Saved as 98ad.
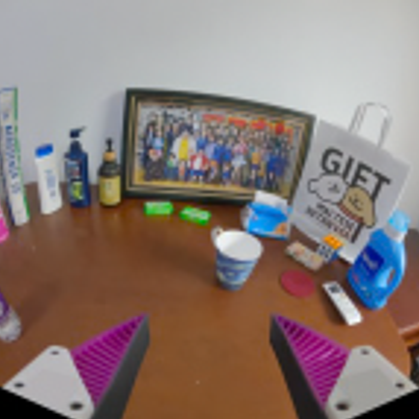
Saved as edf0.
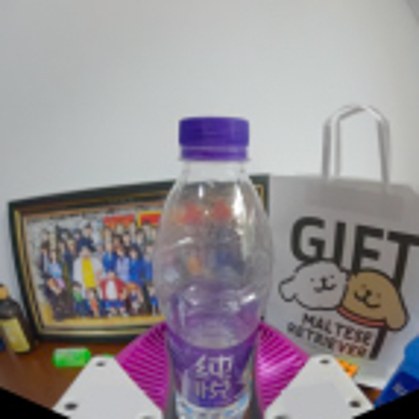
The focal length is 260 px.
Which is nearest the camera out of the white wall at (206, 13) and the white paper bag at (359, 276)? white paper bag
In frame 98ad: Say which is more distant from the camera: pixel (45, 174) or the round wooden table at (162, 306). pixel (45, 174)
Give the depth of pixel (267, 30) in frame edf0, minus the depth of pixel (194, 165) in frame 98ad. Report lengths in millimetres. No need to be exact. -246
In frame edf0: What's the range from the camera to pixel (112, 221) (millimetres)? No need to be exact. 509
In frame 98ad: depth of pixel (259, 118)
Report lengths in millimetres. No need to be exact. 766
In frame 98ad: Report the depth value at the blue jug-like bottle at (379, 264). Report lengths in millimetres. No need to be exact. 501
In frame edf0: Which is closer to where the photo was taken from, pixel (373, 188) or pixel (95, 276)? pixel (373, 188)
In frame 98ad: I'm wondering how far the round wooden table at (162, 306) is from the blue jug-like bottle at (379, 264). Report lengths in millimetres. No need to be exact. 503
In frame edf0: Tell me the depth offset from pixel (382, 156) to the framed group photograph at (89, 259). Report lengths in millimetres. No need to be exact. 229
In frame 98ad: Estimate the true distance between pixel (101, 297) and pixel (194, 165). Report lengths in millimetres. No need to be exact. 489
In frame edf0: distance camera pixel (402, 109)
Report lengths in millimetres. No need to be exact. 656
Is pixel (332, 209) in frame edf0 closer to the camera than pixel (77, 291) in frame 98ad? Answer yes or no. Yes
